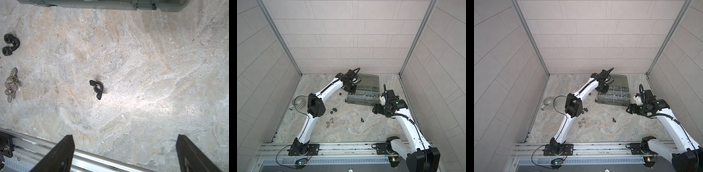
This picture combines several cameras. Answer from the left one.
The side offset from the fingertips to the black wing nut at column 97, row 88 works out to 2.1 inches left.
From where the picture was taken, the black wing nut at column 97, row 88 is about 10.5 inches away.
